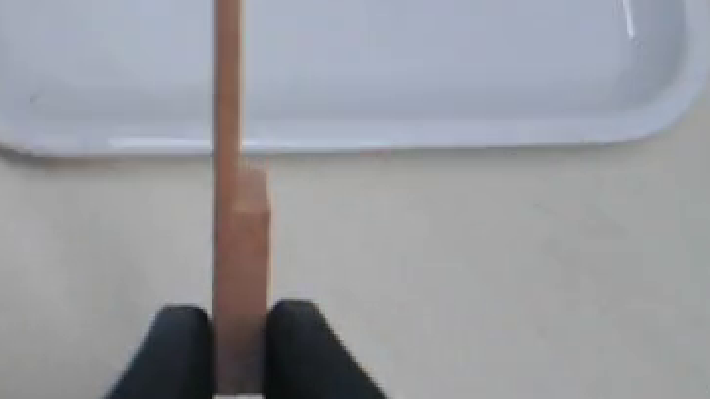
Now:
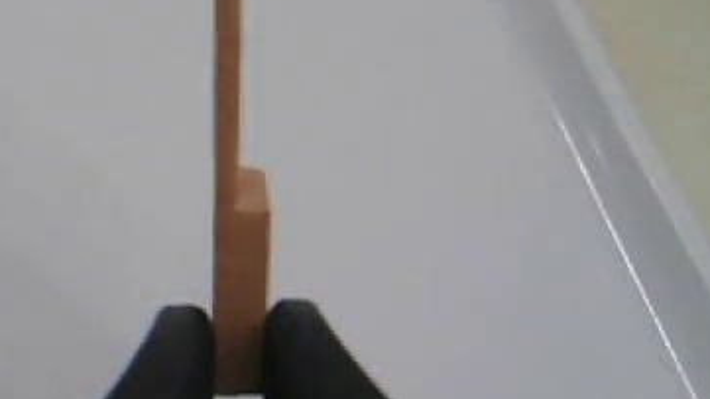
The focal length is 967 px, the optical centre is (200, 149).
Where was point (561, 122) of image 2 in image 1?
out of view
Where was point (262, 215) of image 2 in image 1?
moved
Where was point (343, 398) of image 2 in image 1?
on the gripper
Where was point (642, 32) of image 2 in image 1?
out of view
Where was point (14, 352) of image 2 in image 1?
out of view
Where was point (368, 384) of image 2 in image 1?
on the gripper
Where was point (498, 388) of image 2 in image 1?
out of view
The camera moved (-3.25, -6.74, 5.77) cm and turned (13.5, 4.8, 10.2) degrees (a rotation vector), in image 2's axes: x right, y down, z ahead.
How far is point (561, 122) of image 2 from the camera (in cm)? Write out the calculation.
Match in image 1: out of view, so can't triangulate
Estimated depth: about 25.5 cm
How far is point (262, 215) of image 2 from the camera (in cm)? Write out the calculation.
Match in image 1: it moved, so can't triangulate
Estimated depth: about 10.8 cm
